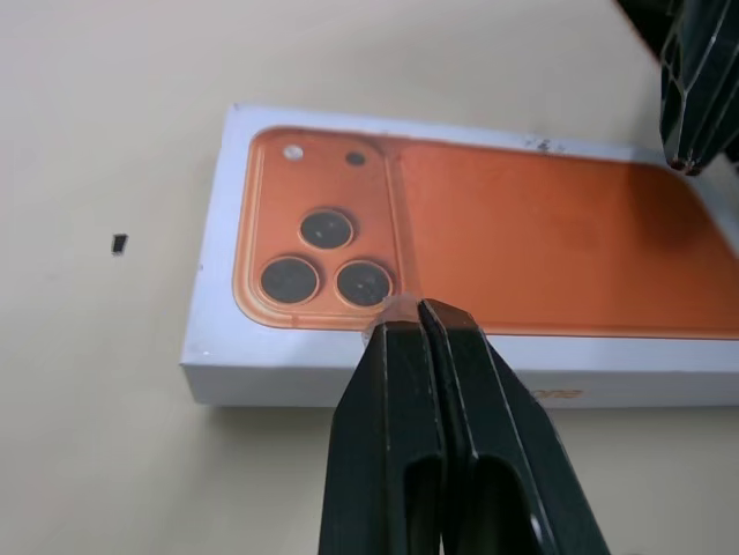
* **printed lenses pixel:** (327, 229)
* **lens-to-surface at (497, 408) distance:** 6 centimetres
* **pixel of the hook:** no hook in view
